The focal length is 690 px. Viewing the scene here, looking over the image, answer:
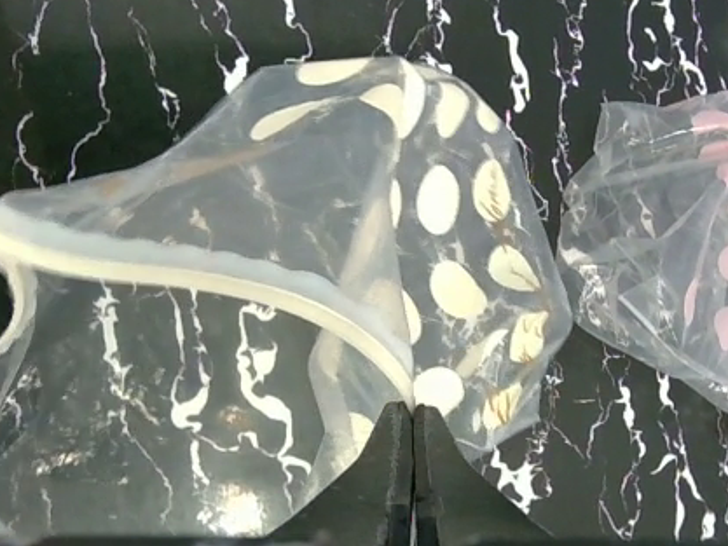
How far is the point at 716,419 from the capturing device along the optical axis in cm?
47.5

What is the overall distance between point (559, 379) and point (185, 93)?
286 mm

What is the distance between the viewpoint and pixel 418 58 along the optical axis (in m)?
0.428

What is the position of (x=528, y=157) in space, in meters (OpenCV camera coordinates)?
(0.107, -0.074, 0.444)

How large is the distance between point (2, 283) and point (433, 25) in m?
0.285

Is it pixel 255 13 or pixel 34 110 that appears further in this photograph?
pixel 255 13

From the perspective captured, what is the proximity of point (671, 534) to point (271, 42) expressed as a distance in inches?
16.60

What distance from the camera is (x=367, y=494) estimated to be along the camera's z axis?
3.67 inches

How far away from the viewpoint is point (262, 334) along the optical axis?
39.3cm

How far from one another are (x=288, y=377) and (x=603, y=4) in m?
0.325

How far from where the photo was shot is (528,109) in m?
0.446

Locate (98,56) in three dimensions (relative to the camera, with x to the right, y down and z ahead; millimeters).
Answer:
(-138, -113, 380)

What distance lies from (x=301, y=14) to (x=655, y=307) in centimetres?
25.9

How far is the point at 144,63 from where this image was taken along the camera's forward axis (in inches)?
15.19

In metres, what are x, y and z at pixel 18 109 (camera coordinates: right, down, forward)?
(-0.174, -0.082, 0.368)

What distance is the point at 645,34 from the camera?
1.555 ft

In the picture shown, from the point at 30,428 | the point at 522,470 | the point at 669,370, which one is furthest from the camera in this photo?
the point at 522,470

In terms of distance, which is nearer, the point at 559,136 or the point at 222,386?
the point at 222,386

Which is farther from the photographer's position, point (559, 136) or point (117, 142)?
point (559, 136)

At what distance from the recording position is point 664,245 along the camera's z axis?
36.9cm

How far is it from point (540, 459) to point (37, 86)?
36.2 cm

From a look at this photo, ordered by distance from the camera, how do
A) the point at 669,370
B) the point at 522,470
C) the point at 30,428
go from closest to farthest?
the point at 30,428 < the point at 669,370 < the point at 522,470

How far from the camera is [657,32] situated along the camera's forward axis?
0.477m
